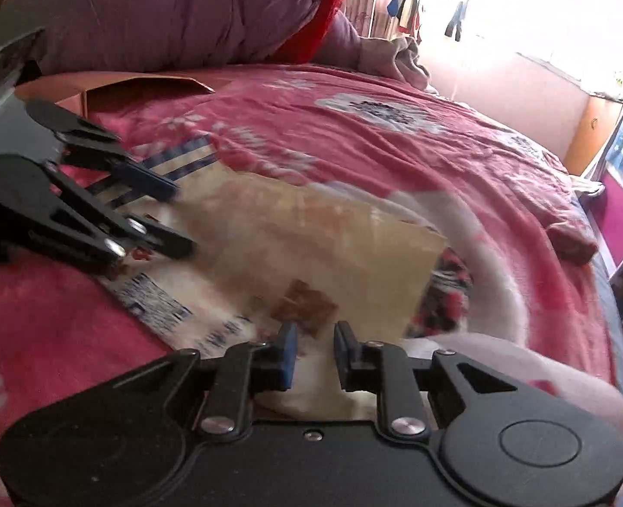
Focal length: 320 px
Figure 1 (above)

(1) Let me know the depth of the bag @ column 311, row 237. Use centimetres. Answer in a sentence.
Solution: I'd say 19.8 centimeters.
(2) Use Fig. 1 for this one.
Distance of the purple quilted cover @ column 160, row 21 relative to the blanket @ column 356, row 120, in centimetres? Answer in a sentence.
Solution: That's roughly 47.7 centimeters.
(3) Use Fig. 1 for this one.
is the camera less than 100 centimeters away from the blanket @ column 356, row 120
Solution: Yes.
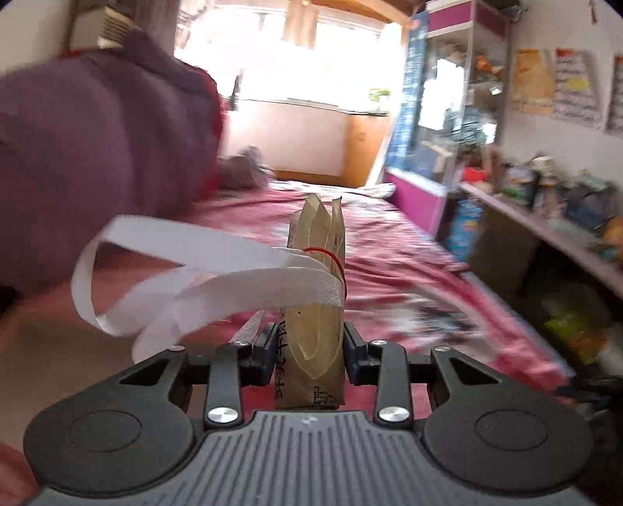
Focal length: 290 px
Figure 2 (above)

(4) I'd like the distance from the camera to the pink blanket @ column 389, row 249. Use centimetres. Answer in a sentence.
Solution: It's about 77.3 centimeters away.
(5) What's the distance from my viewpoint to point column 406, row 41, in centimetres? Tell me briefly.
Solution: About 192.7 centimeters from the camera.
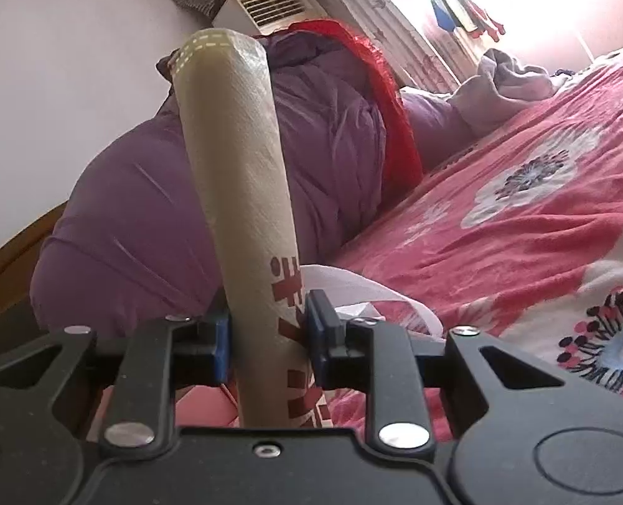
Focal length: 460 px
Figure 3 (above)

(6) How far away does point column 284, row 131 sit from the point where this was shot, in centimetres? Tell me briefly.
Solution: 82.2 centimeters from the camera.
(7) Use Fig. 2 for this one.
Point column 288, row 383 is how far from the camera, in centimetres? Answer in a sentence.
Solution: Its depth is about 10.8 centimeters.
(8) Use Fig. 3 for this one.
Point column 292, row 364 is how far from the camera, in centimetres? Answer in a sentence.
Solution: It's about 12.0 centimeters away.
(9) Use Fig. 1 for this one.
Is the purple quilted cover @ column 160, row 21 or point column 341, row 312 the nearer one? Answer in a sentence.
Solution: The closer one is point column 341, row 312.
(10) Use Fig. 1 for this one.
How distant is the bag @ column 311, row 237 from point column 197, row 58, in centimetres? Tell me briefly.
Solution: 66.8 centimeters or so.
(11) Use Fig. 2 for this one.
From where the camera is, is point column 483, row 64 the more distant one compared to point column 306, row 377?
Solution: Yes.
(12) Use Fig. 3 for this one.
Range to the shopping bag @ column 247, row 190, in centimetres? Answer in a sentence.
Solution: I'd say 11.2 centimeters.
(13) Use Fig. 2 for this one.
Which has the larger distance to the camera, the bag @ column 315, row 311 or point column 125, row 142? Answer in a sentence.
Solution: Point column 125, row 142 is deeper.
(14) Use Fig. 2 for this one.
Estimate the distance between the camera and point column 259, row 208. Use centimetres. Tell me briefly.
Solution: Depth: 93.6 centimeters.
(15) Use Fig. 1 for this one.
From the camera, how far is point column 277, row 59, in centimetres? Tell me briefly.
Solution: Approximately 72.3 centimeters.
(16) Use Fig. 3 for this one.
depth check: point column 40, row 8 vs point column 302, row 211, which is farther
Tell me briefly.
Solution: Farther: point column 40, row 8
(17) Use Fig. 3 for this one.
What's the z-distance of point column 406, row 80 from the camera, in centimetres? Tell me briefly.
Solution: 227.7 centimeters, roughly.
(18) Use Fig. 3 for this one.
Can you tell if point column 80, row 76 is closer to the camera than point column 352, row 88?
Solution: No.
